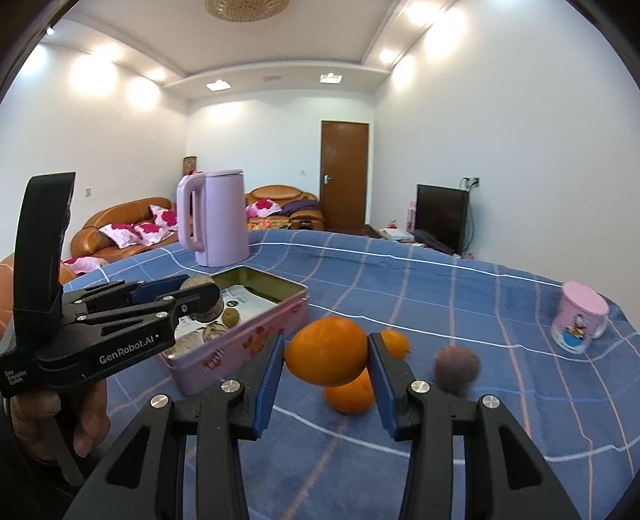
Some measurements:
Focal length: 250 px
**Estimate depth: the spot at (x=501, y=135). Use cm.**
103.5 cm.

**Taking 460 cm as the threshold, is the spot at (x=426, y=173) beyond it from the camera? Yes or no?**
No.

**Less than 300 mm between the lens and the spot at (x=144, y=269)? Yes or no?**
No.

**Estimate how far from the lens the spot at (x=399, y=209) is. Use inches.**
116.8 in.

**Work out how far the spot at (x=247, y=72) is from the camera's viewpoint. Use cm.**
271.6 cm.

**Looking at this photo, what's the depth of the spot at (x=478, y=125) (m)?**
1.221 m.

